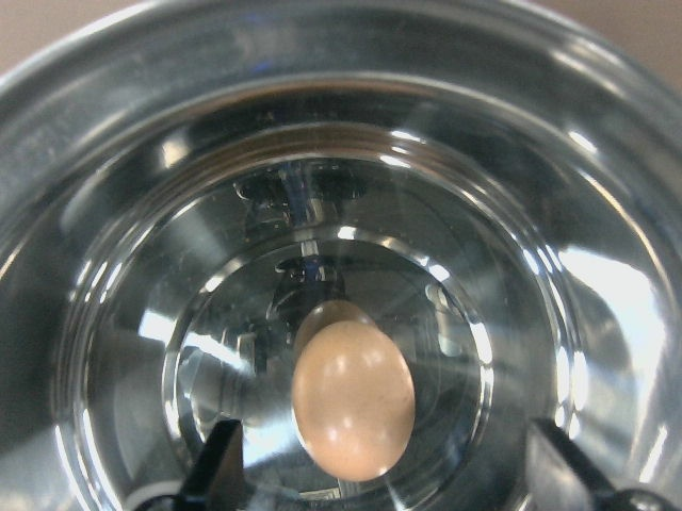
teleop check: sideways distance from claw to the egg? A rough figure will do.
I'd say 1 cm to the left.
